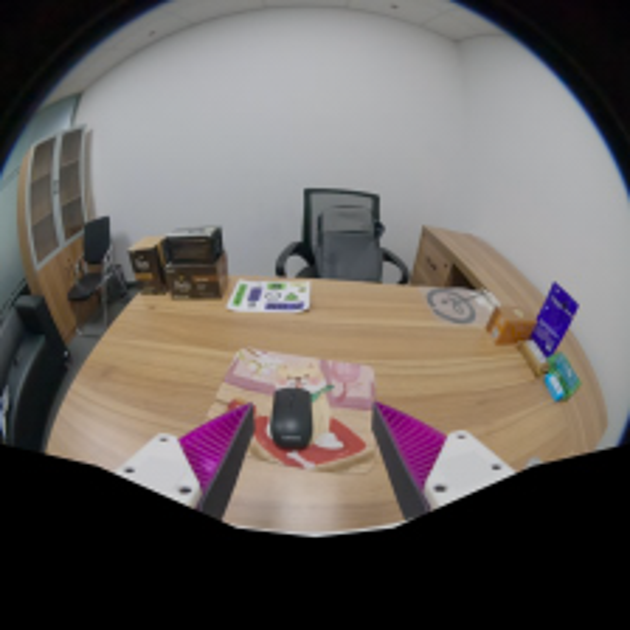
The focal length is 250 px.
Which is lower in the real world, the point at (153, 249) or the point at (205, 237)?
the point at (153, 249)
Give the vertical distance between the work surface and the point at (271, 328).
0.0 cm
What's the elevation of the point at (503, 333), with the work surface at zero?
3.7 cm
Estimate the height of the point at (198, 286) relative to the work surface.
3.8 cm
